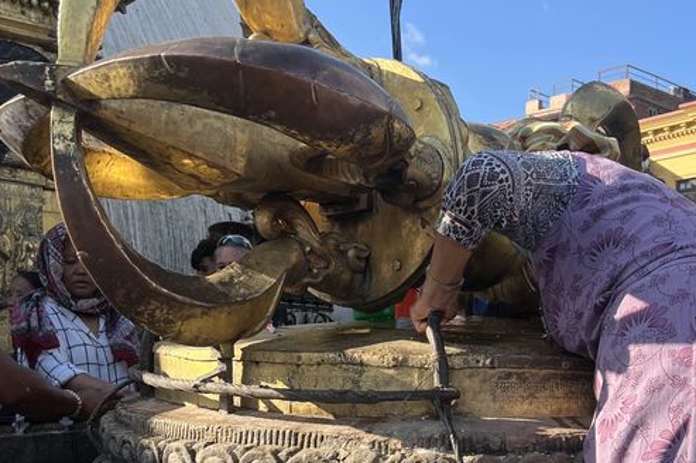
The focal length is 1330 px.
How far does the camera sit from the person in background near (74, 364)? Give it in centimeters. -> About 428.2 cm
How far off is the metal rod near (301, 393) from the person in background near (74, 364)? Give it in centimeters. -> About 180.7 cm
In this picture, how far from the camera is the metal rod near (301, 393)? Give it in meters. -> About 2.694 m
